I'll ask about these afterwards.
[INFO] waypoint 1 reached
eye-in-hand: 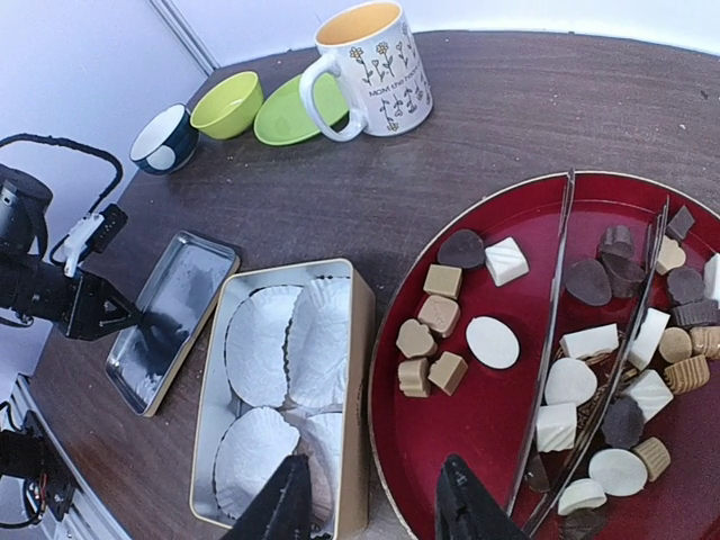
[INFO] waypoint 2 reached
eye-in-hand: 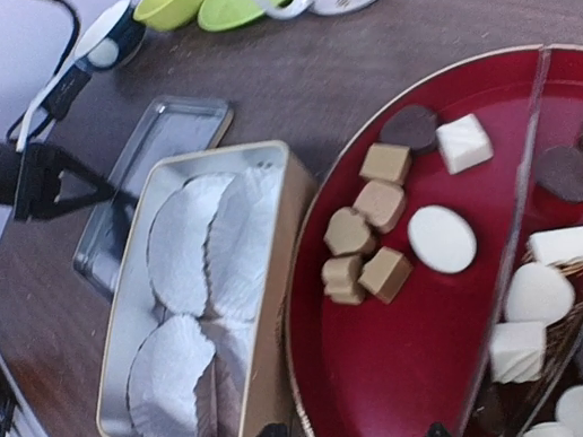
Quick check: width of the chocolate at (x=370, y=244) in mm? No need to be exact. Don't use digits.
twenty-six millimetres
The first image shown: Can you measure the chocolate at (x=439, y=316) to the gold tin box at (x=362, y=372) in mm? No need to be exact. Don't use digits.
sixty-five millimetres
